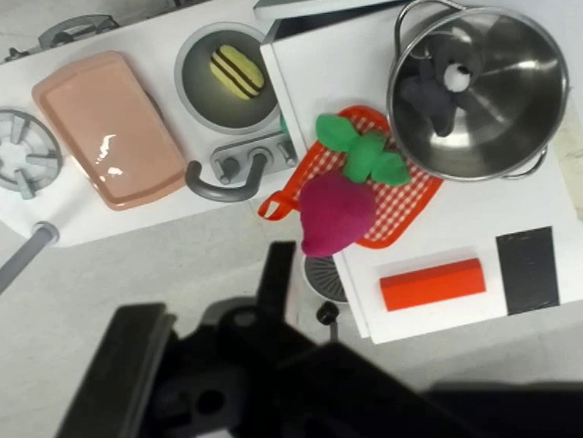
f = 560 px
Estimate the distance from the camera to the sink at pixel (204,96). (Unit: millimetres) Answer in a sentence. Relative to the camera, the sink at pixel (204,96) sits at a depth of 835 millimeters.
Estimate the distance from the camera to the steel pot at pixel (518,96). (Unit: millimetres) Answer in a sentence. Relative to the camera, the steel pot at pixel (518,96) sits at a depth of 383 millimeters.
Estimate the distance from the camera to pixel (47,256). (Unit: millimetres) Answer in a sentence. Relative to the camera, pixel (47,256) sits at a depth of 1533 millimeters.
